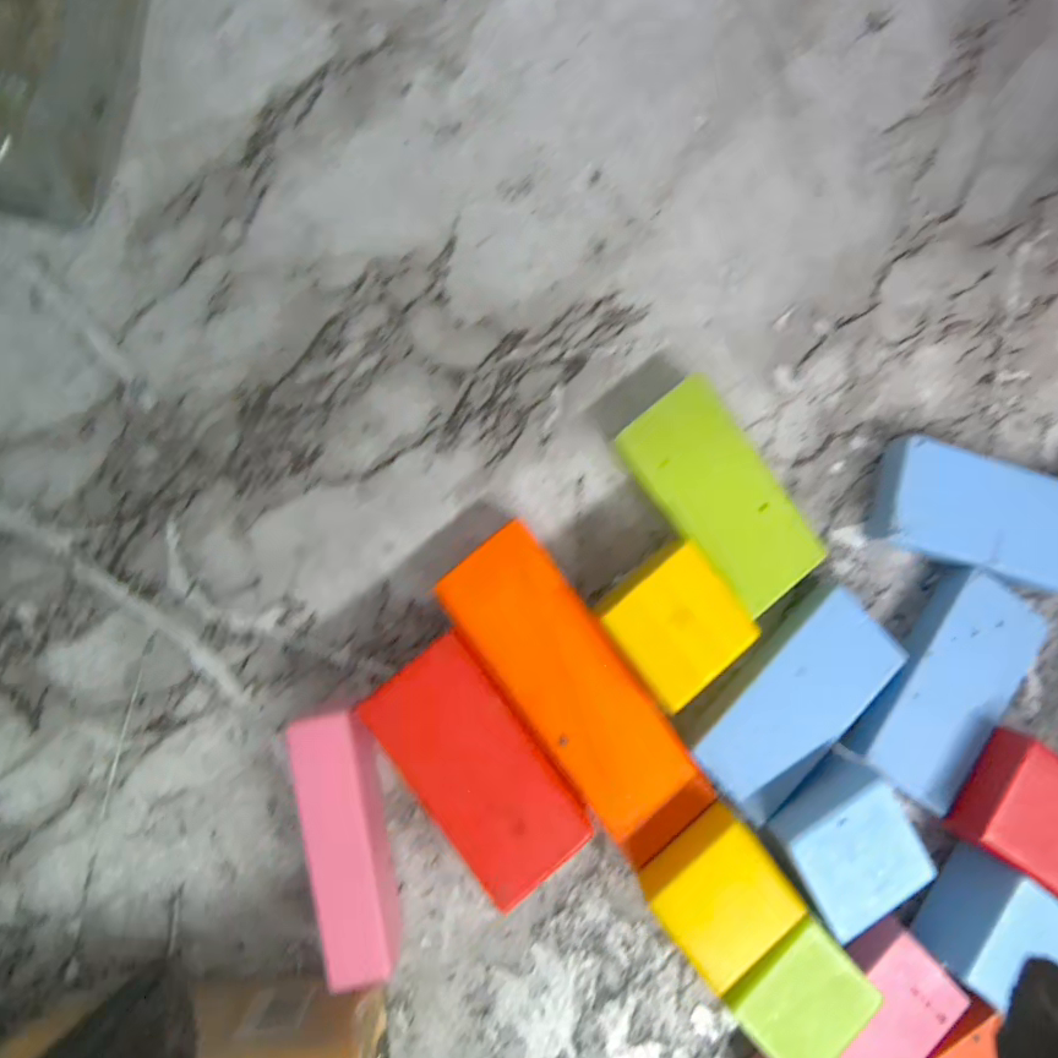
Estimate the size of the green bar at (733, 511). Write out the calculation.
True size ≈ 5.8 cm
Opposite edges: (653, 405), (791, 587)
Apparent size = √((791 - 653)² + (587 - 405)²) = 228 px
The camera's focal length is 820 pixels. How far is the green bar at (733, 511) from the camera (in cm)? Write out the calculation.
Distance from the camera = focal length × true size / apparent size = 820 × 5.8 / 228 = 20.9 cm
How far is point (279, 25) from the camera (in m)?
0.219
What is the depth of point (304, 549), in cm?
21.7
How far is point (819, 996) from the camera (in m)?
0.202
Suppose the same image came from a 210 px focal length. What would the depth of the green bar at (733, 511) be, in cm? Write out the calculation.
Distance from the camera = focal length × true size / apparent size = 210 × 5.8 / 228 = 5.3 cm
